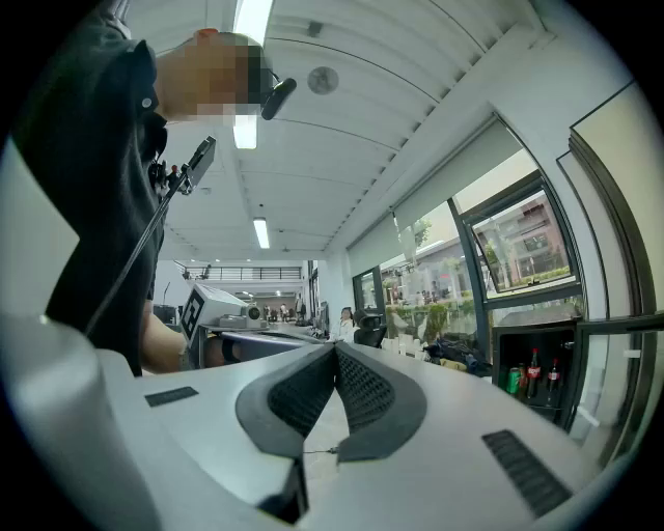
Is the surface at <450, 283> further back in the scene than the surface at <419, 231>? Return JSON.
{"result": false}
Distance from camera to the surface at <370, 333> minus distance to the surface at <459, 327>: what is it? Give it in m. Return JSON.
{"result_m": 0.45}
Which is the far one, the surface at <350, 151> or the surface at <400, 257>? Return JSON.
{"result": "surface at <400, 257>"}
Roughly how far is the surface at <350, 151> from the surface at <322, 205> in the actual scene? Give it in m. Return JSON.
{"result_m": 1.06}
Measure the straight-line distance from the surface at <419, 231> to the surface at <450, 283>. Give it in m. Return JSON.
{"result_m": 0.72}
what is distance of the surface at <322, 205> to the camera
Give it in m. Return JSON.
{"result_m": 2.49}
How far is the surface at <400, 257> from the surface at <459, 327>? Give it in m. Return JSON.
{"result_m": 1.15}
